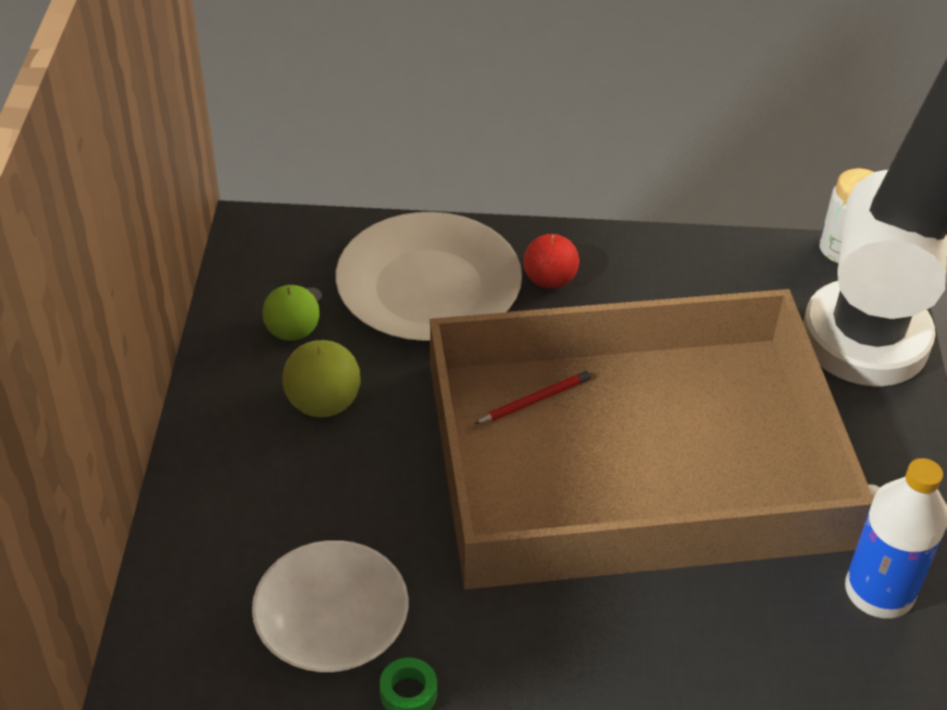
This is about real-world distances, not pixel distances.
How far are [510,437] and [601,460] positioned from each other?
0.327 feet

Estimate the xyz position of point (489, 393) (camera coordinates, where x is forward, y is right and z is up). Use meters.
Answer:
(1.606, 0.018, -0.042)

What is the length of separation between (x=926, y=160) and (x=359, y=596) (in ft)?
2.291

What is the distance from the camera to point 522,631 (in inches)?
55.18

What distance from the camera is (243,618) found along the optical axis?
1.407 metres

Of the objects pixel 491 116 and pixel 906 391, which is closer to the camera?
pixel 906 391

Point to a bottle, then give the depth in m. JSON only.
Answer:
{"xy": [898, 542], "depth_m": 1.336}

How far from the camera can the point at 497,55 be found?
3.454m

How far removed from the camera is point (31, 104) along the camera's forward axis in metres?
1.114

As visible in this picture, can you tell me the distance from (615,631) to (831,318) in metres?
0.475

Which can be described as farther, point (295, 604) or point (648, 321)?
point (648, 321)

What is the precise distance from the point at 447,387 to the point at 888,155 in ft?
6.576

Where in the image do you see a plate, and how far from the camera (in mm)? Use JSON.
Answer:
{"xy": [426, 272], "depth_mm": 1735}

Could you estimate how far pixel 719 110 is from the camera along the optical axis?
10.901 feet

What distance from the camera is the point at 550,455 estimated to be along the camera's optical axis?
1548 millimetres

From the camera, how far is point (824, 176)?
10.400 feet

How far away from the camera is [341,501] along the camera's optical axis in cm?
150.5

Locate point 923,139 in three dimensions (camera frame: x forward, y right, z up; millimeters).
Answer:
(1433, 439, 211)

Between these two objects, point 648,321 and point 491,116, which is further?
point 491,116
